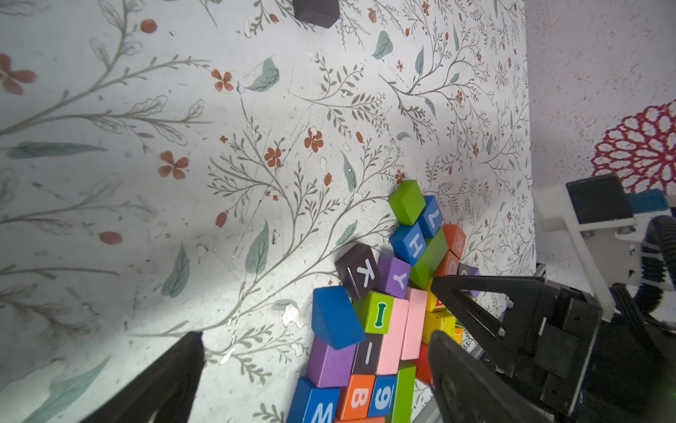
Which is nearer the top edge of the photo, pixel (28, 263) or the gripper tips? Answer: pixel (28, 263)
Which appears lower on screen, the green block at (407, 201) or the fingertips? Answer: the fingertips
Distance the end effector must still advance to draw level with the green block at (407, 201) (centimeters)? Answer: 14.0
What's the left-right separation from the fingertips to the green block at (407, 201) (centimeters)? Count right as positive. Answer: 7.7
